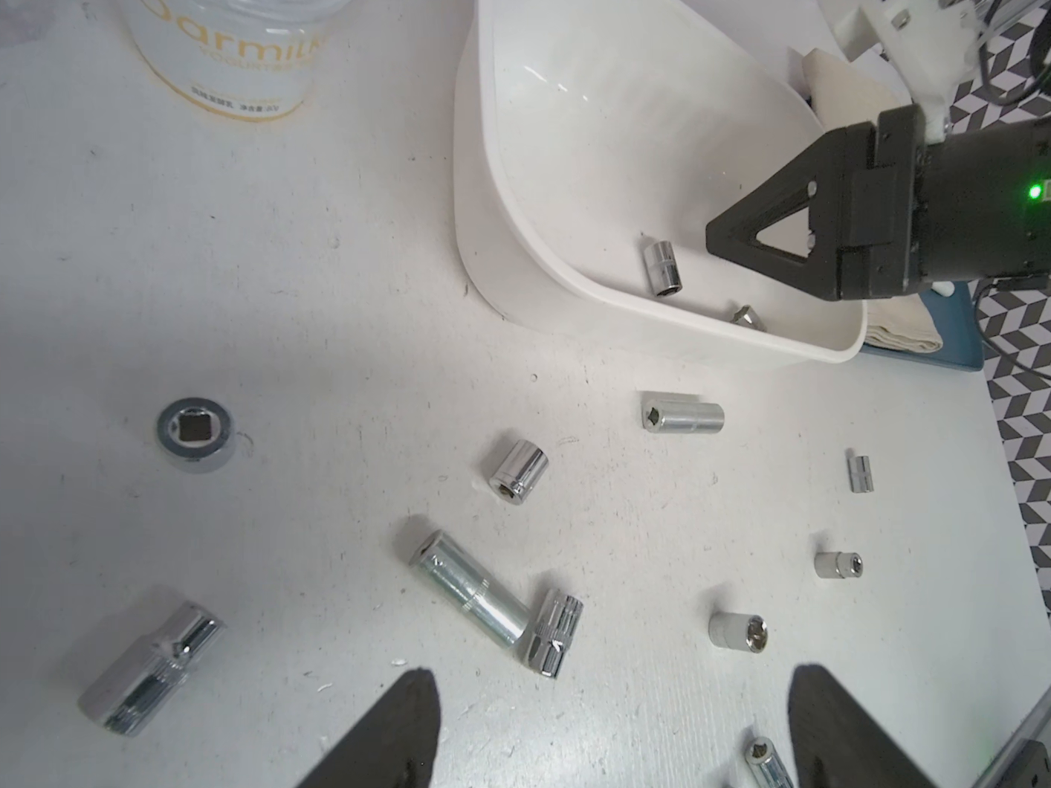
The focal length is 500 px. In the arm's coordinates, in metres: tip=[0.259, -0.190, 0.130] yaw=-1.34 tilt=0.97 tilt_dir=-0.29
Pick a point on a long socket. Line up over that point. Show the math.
Long socket: pixel (472, 592)
Where the gripper would land: (398, 623)
Offset right in the image ~ 0.020 m
Offset up in the image ~ 0.010 m
Image right, in the arm's axes = (cos(yaw), sin(yaw)) = (cos(-1.34), sin(-1.34)) = (0.229, -0.973)
Image up, in the arm's axes = (-sin(yaw), cos(yaw)) = (0.973, 0.229)
Move = offset right * image right + offset up * image up = 0.020 * (0.229, -0.973) + 0.010 * (0.973, 0.229) = (0.014, -0.017) m
Target = tip + move = (0.259, -0.190) + (0.014, -0.017) = (0.273, -0.207) m
Distance to move = sqrt(0.014**2 + (-0.017)**2) = 0.022 m
Already lined up (within 0.02 m)? 0.022 >= 0.02, so no
